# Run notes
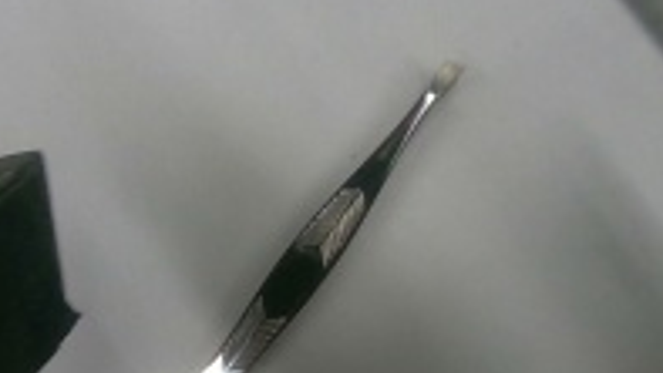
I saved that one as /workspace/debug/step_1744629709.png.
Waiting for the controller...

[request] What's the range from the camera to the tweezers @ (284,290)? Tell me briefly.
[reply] 117mm or so.
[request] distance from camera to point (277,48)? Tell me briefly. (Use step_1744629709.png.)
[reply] About 119mm.
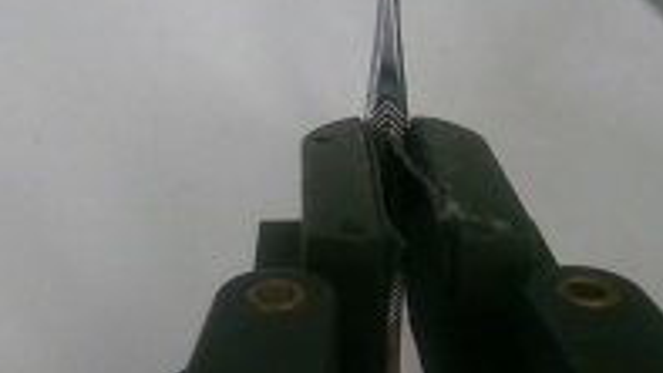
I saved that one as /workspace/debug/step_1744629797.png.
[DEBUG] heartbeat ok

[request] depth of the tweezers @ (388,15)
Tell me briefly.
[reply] Approximately 113mm.
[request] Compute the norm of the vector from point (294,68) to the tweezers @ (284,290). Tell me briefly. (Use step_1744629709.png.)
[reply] The distance is about 36mm.
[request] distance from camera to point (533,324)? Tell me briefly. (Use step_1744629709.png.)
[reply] That's 116mm.
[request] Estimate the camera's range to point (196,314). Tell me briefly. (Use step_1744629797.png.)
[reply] Approximately 147mm.
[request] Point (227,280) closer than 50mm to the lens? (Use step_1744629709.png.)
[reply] no
